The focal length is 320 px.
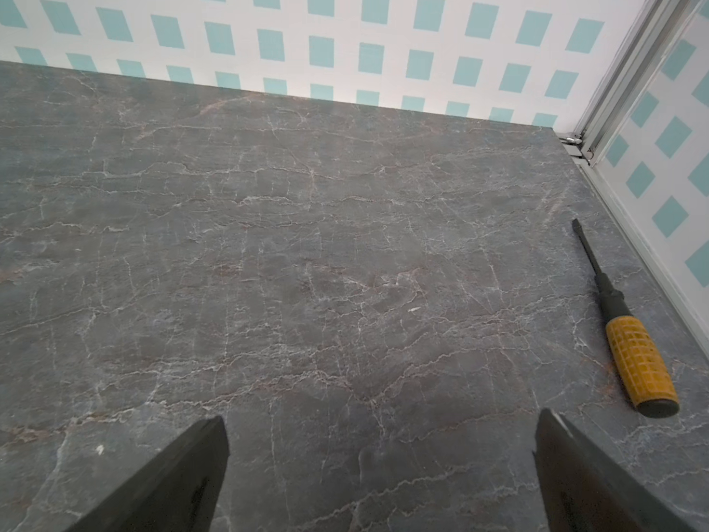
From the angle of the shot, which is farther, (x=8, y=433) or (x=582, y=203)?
(x=582, y=203)

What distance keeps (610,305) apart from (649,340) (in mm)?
32

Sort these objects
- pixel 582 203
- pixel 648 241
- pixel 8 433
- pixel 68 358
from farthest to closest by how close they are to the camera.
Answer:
pixel 648 241
pixel 582 203
pixel 68 358
pixel 8 433

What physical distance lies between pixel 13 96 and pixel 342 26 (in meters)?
0.36

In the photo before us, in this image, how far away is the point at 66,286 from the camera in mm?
213

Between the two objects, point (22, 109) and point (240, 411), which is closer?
point (240, 411)

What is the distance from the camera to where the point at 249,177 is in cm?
29.5

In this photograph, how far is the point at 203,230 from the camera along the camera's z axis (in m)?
0.25

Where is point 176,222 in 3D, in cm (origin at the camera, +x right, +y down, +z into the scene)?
(-13.4, -3.1, 25.4)

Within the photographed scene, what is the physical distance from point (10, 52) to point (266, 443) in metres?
0.57

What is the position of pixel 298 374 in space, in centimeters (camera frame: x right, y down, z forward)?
(-3.1, 5.6, 18.5)

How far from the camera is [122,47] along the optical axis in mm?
420

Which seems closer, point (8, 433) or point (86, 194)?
point (8, 433)

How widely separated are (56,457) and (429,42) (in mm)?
467

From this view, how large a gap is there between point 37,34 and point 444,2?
0.49m

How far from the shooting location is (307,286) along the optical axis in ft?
0.73

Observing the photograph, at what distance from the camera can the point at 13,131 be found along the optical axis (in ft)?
1.03

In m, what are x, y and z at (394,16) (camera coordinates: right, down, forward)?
(0.049, -0.273, 0.375)

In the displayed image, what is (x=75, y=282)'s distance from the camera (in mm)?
215

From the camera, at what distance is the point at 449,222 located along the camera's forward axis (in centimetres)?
27.5

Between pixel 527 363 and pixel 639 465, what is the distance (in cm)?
6.8

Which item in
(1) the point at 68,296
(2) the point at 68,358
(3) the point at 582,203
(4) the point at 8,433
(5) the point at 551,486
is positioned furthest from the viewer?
(3) the point at 582,203

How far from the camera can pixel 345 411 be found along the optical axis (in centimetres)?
17.3
